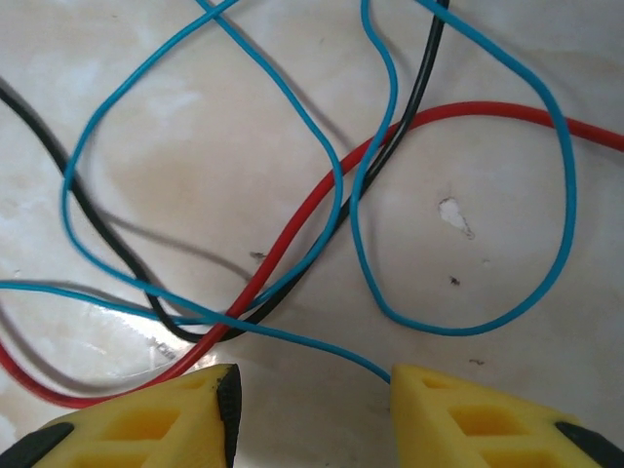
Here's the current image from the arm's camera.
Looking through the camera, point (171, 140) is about 4.1 inches away.
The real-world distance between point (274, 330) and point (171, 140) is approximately 2.3 inches.
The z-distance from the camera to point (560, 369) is 3.7 inches.
